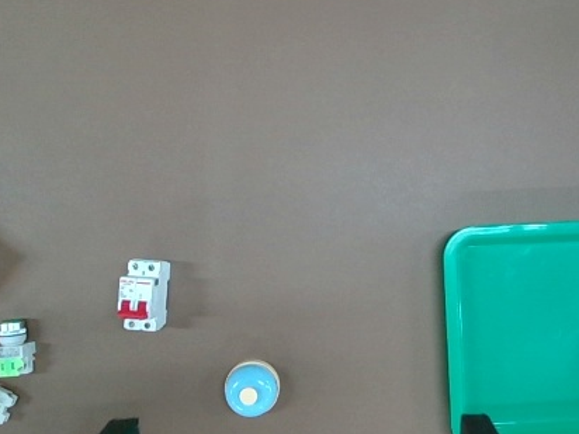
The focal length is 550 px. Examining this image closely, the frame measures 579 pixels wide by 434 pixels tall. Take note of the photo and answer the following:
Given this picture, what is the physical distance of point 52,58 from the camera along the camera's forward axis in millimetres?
678

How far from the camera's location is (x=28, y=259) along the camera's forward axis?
673 mm

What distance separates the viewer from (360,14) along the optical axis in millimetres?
655

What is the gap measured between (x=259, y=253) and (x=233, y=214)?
2.19 inches

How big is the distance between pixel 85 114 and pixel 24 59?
0.099 meters

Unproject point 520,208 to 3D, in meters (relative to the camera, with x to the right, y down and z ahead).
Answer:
(0.279, -0.010, 0.634)

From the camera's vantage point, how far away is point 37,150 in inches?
26.61

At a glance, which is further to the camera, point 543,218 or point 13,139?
point 13,139

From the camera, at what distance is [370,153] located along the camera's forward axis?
2.129 feet

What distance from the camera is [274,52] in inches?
26.00

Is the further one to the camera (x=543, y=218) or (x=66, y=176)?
(x=66, y=176)

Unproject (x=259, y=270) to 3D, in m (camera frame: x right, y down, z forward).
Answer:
(-0.035, 0.064, 0.654)

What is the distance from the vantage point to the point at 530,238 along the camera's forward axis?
621mm

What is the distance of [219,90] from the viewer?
663mm

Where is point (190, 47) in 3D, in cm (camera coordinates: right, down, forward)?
(-11.7, -20.4, 66.7)

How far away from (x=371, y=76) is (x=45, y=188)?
1.353 feet

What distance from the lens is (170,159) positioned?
0.665m

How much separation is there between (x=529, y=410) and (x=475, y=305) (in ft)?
0.469

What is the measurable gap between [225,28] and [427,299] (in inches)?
15.99

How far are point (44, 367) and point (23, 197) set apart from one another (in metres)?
0.204
